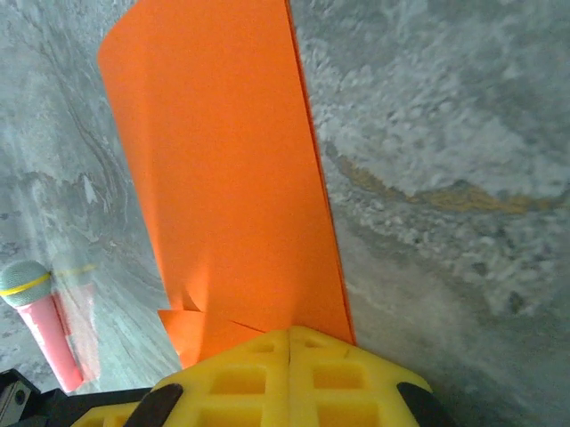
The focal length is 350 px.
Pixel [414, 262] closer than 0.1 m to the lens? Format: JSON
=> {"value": true}
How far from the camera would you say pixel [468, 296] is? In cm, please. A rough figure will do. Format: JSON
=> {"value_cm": 6}
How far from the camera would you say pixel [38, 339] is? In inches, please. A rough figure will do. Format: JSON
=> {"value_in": 17}
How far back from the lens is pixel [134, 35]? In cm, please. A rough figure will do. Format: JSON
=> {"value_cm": 12}
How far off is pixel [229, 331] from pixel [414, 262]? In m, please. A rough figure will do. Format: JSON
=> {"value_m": 0.08}
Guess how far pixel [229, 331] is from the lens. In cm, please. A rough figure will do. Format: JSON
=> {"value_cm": 12}
